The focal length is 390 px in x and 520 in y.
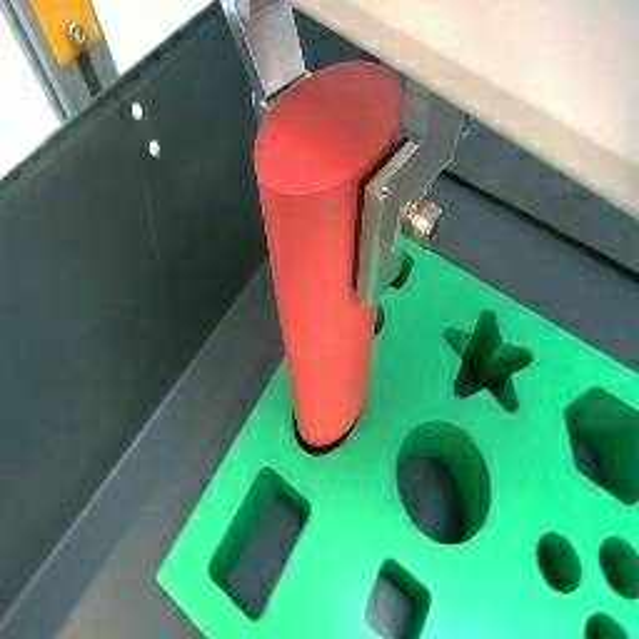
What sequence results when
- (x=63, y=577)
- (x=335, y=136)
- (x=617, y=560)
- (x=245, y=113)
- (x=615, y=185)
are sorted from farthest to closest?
(x=245, y=113)
(x=63, y=577)
(x=617, y=560)
(x=335, y=136)
(x=615, y=185)

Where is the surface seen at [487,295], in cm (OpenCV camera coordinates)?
(12.3, -1.2, 27.2)

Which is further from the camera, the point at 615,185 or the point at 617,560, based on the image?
the point at 617,560

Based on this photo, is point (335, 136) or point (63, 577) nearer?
point (335, 136)

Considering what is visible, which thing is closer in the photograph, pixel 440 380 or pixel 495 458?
pixel 495 458

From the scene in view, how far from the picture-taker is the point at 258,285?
0.342m

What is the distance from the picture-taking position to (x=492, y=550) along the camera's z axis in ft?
0.672

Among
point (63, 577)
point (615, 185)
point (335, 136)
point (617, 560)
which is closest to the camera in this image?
point (615, 185)

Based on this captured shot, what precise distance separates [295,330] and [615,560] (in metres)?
0.209

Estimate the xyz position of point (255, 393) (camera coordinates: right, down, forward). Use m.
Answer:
(-0.043, 0.043, 0.300)

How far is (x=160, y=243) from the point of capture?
26.9 centimetres

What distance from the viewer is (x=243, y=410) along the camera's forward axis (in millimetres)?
294

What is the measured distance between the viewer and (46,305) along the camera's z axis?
0.221 metres

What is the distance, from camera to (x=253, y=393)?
0.300m

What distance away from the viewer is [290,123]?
0.115 metres

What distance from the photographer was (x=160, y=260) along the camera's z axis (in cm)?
27.2

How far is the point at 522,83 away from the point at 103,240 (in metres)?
0.237

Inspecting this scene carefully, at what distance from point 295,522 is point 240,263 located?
16.4 centimetres

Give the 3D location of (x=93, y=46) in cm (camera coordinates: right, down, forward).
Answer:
(-14.3, -13.4, 25.3)

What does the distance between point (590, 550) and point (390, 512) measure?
0.343 feet

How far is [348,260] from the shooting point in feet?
0.411

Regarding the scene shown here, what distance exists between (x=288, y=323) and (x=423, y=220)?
60 millimetres

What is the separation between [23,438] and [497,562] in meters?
0.272
